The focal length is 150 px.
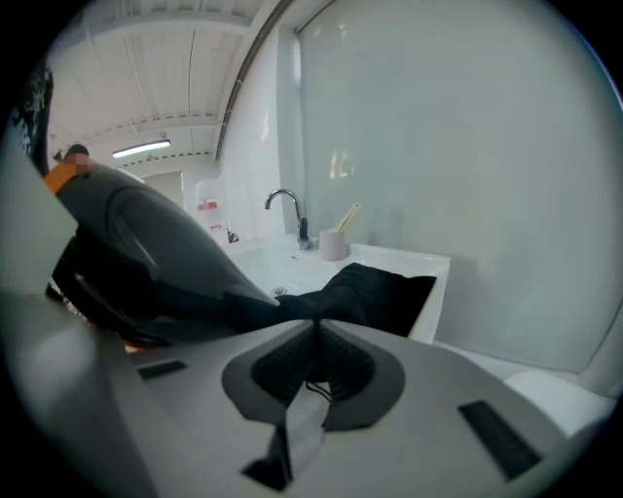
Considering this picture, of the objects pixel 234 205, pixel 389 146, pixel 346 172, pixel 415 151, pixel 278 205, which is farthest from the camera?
pixel 234 205

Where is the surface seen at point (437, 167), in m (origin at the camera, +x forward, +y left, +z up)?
(0.356, -0.398, 0.254)

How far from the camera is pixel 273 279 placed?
690mm

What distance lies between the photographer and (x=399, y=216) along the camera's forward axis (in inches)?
19.57

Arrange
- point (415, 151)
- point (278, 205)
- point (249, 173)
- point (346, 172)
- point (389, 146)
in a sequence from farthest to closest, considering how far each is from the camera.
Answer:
point (249, 173) → point (278, 205) → point (346, 172) → point (389, 146) → point (415, 151)

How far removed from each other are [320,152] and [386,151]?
0.385 m

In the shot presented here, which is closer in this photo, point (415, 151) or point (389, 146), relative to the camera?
point (415, 151)

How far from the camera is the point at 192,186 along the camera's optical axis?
3.303m

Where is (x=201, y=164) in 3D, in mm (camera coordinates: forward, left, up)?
(3340, 3255, 2376)

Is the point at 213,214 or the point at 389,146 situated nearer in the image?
the point at 389,146

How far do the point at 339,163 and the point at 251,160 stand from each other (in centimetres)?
88.7

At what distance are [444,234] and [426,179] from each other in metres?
0.193

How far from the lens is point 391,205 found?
0.512 m

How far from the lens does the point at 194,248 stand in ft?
0.211

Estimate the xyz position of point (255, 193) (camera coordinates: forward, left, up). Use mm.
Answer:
(1163, 497, 455)

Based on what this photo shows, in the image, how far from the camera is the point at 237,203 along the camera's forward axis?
5.947ft

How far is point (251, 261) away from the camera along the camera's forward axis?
30.41 inches

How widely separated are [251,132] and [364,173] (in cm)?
114.5

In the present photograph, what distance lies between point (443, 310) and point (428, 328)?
415 millimetres

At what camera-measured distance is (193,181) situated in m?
3.292

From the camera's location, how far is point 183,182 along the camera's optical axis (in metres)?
3.147

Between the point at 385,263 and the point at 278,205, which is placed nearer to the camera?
the point at 385,263

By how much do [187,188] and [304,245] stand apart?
15.425 ft
